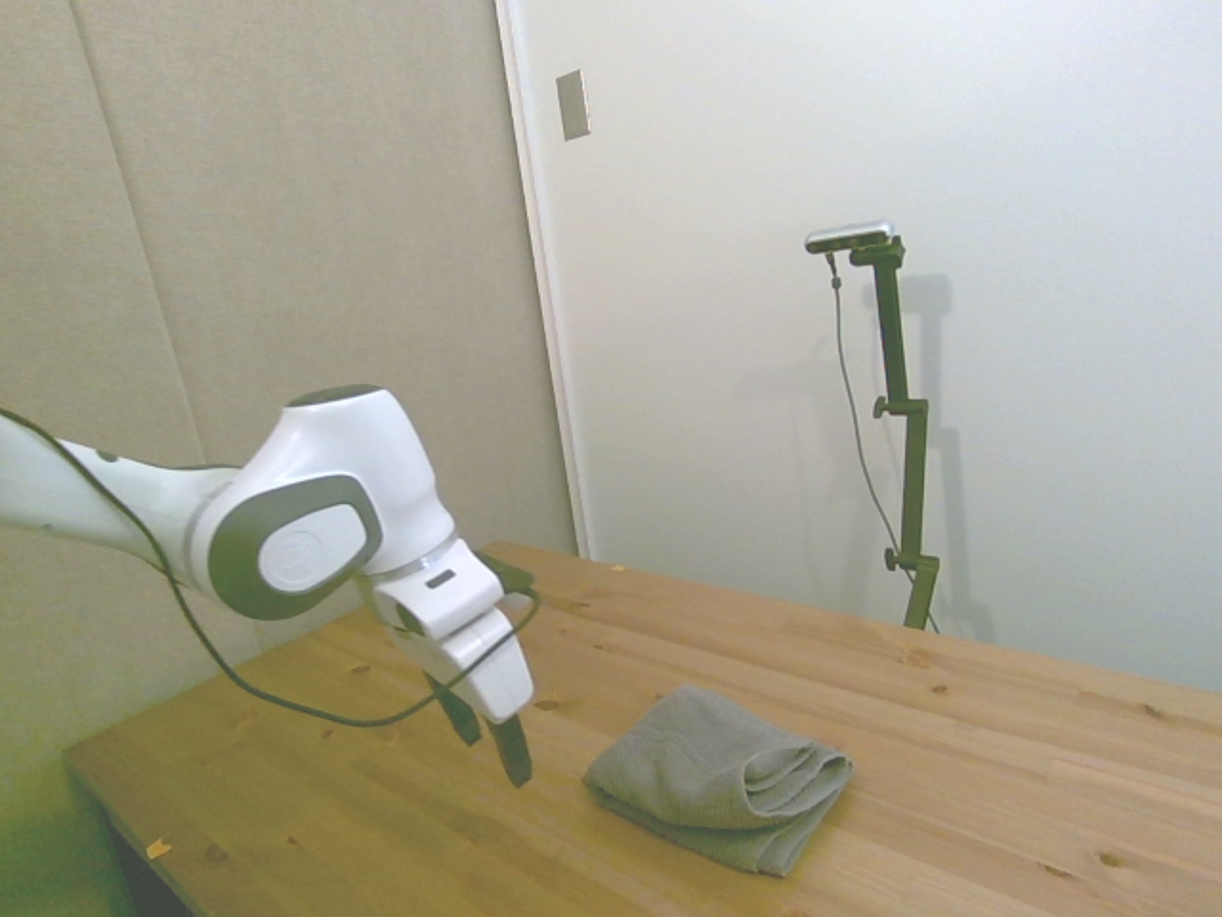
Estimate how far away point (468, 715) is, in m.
0.69
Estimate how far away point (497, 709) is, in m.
0.54
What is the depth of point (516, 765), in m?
0.62
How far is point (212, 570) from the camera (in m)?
0.46
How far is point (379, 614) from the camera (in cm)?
57.2
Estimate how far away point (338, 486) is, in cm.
50.0
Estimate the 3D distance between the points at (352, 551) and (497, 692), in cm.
14.5
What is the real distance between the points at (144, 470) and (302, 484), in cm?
13.8
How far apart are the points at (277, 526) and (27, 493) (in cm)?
15.9
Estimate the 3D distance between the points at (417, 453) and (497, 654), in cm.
15.8
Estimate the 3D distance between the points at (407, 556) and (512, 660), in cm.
10.8
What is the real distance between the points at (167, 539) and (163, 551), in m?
0.01
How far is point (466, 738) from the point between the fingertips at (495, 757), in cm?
4.0
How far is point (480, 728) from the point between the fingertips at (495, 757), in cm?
4.1
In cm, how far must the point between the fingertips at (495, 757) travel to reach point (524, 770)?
5.0
